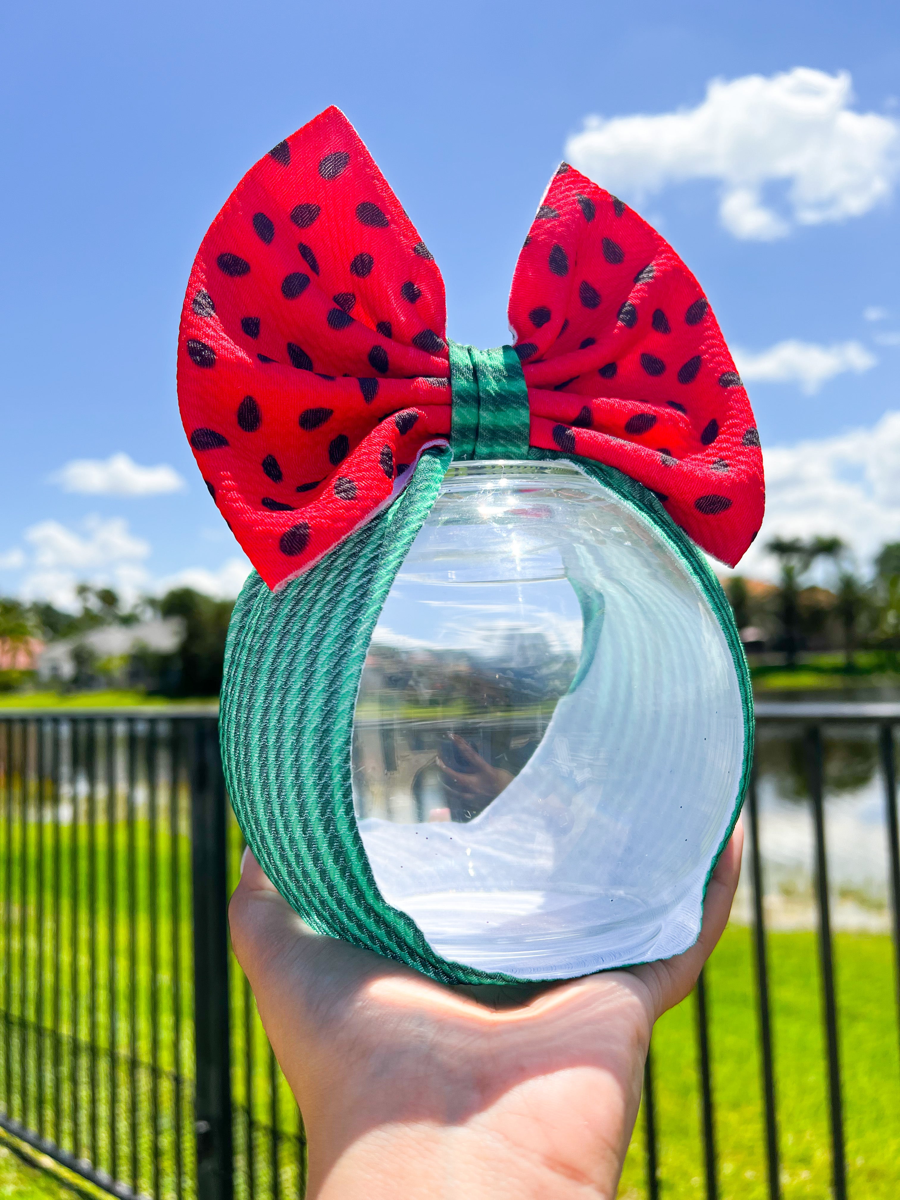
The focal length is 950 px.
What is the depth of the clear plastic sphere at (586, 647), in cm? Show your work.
Endpoints: (547, 461), (547, 978)
Physical size ≈ 14.6 cm
Size in the image = 978 - 461 = 517 px
Distance from the camera = focal length * physical size / size in the image = 950 * 14.6 / 517 = 26.8 cm
